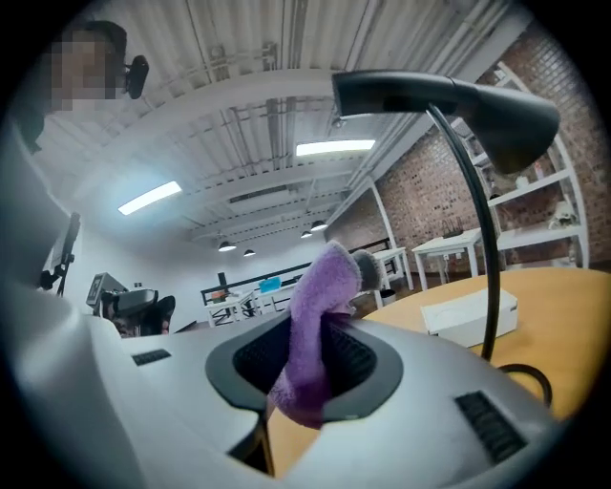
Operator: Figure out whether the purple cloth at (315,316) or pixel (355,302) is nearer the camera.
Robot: The purple cloth at (315,316).
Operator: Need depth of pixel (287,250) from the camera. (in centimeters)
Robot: About 466 centimeters.
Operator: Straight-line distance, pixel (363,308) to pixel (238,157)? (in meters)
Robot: About 3.24 meters.
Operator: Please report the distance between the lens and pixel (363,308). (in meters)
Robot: About 2.12 meters.
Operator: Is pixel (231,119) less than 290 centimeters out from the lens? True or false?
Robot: True.
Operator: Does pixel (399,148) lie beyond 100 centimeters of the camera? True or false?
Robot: True.
